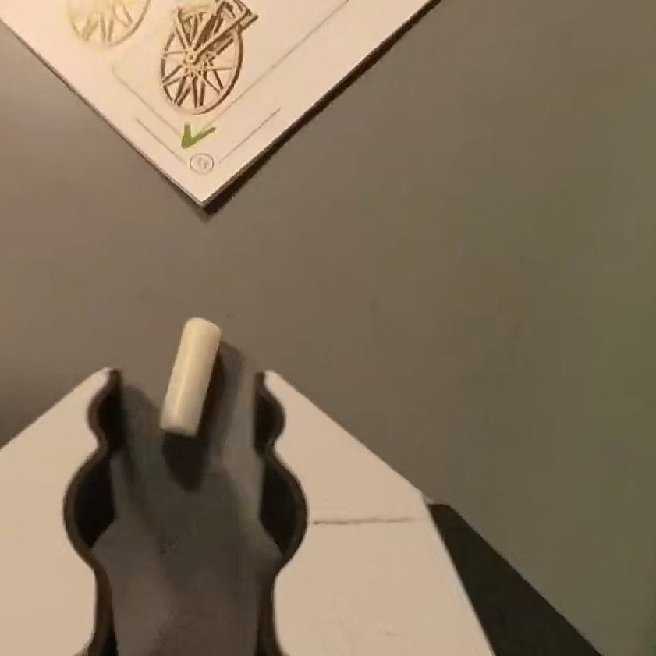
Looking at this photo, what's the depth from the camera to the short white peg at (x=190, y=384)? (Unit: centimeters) Approximately 14.6 centimeters
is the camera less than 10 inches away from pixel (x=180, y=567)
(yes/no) Yes
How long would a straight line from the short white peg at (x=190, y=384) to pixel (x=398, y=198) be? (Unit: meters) Approximately 0.079 meters
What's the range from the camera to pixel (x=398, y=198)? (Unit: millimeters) Approximately 186 millimeters
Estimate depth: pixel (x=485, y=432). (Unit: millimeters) Approximately 171 millimeters
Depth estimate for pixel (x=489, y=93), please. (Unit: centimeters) Approximately 20.4 centimeters
